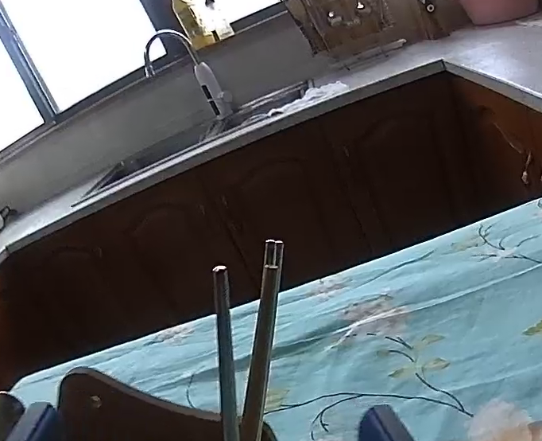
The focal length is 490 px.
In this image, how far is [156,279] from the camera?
1.326 metres

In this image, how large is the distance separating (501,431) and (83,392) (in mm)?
239

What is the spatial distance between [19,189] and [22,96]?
1.282 ft

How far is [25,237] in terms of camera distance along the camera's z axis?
1.332 meters

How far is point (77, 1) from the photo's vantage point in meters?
1.644

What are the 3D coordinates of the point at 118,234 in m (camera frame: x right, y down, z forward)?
(-0.416, 0.034, 1.292)

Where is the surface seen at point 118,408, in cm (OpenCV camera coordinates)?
(-6.0, 7.5, 17.8)

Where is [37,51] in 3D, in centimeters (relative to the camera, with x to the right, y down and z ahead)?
(-90.5, -70.5, 172.4)

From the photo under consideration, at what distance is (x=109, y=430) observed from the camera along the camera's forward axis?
18.1 centimetres

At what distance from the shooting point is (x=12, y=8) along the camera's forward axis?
5.413ft

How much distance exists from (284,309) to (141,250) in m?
0.906

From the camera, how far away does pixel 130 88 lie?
1.679m

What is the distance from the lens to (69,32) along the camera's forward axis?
1691 mm

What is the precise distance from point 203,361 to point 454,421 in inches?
9.79

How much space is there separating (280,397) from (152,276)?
3.331 ft

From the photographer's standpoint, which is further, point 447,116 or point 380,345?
point 447,116

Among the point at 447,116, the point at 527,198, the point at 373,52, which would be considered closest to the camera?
the point at 527,198

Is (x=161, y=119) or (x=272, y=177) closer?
(x=272, y=177)

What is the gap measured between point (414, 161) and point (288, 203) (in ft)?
1.082

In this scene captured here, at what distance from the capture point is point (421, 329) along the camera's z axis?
0.370m

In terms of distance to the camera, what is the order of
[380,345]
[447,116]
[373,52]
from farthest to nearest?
[373,52], [447,116], [380,345]

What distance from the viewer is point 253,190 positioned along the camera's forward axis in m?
1.217
